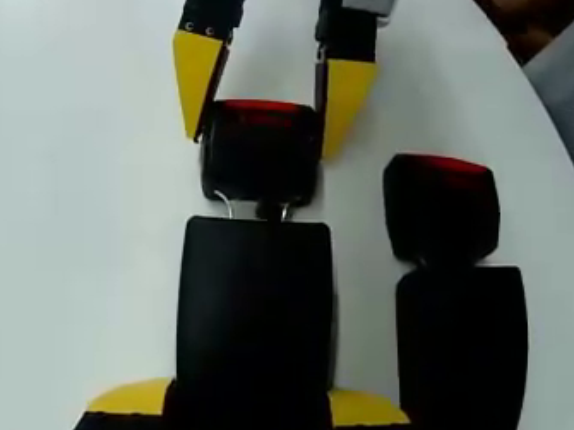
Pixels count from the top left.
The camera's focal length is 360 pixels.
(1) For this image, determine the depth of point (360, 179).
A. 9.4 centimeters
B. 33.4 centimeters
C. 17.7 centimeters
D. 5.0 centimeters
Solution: C. 17.7 centimeters
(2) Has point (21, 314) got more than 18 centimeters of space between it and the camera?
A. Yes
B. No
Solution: B. No
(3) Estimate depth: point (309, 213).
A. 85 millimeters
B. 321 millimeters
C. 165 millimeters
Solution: C. 165 millimeters
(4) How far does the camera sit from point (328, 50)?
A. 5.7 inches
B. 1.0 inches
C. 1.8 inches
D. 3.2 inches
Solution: A. 5.7 inches
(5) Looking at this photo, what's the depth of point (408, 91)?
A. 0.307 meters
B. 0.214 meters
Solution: B. 0.214 meters
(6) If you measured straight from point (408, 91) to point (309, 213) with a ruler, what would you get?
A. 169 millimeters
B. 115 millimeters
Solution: B. 115 millimeters
